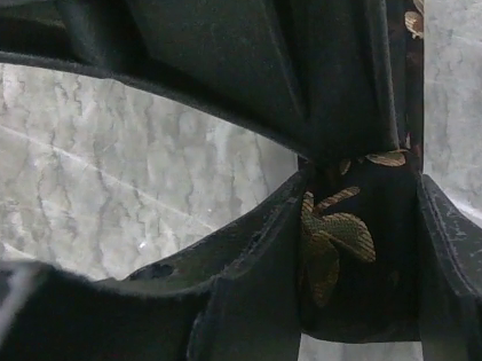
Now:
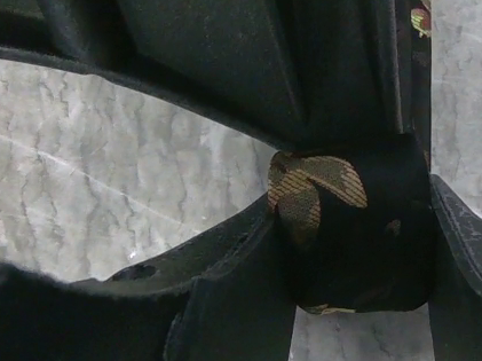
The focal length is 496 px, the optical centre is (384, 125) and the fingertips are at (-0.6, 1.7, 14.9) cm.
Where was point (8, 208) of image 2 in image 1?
[25, 200]
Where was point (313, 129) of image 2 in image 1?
[314, 125]
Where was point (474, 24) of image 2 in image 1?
[464, 28]
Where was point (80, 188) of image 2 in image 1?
[93, 182]
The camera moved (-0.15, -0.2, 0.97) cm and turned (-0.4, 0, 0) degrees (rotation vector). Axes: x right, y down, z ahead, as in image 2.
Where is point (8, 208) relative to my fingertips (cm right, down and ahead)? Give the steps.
Match in image 1: (25, 200)
Lens distortion: small
Corrected for the turn = (25, 200) rotated by (0.4, 0, 0) degrees = (25, 196)
Shift in x = 25 − 8 = 17 px
Pixels from centre = 25 − 384 = -359 px
Depth = (focal length × move right − pixels from centre × move ahead) ÷ shift = (496 × (-0.15) − (-359) × 0.97) ÷ 17 = (-74.4 − (-348.23)) ÷ 17 = 273.83 ÷ 17 = 16.1 cm
Right of the camera ≈ -12.4 cm
Down from the camera ≈ 2.7 cm
Offset = (right, down, depth) − fingertips = (-12.4, 2.7, 16.1) − (-0.6, 1.7, 14.9) = (-11.8, 1.0, 1.2) cm
Between the fingers? no
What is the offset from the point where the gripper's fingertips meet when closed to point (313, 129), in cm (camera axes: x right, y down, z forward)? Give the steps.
Match in image 1: (314, 125)
Lens distortion: small
Corrected for the turn = (314, 125) rotated by (0.4, 0, 0) degrees = (314, 122)
Shift in y = 122 − 129 = -7 px, too small to triangulate
Depth ≈ 12.2 cm
Right of the camera = (x − centre x) × depth ÷ focal length = (313 − 384) × 12.2 ÷ 496 = -1.7 cm
Down from the camera = (y − centre y) × depth ÷ focal length = (129 − 125) × 12.2 ÷ 496 = 0.1 cm
Offset = (right, down, depth) − fingertips = (-1.7, 0.1, 12.2) − (-0.6, 1.7, 14.9) = (-1.1, -1.6, -2.7) cm
Between the fingers? no
